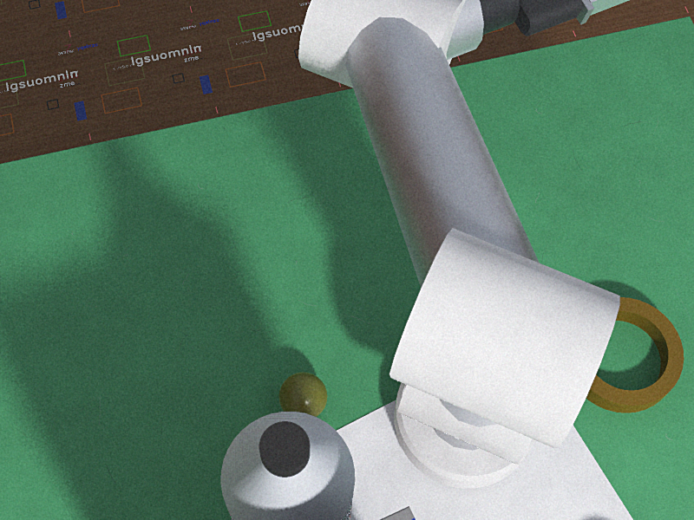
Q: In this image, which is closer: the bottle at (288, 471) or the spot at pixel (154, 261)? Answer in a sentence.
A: Of the bottle at (288, 471) and the spot at pixel (154, 261), the shallower in depth is the bottle at (288, 471).
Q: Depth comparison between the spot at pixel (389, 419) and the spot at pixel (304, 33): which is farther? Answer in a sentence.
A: Between the spot at pixel (389, 419) and the spot at pixel (304, 33), the one lying at greater depth is the spot at pixel (389, 419).
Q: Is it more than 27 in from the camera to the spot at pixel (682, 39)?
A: Yes.
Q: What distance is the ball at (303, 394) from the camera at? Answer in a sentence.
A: The estimated depth of the ball at (303, 394) from the camera is 36.1 in.
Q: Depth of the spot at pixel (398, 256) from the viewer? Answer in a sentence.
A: From the lens, the spot at pixel (398, 256) is about 40.2 in away.
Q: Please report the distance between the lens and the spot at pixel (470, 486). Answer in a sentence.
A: The camera is separated from the spot at pixel (470, 486) by 36.1 in.
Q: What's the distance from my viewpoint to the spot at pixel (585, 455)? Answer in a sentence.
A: The spot at pixel (585, 455) appears at a camera distance of 37.1 in.
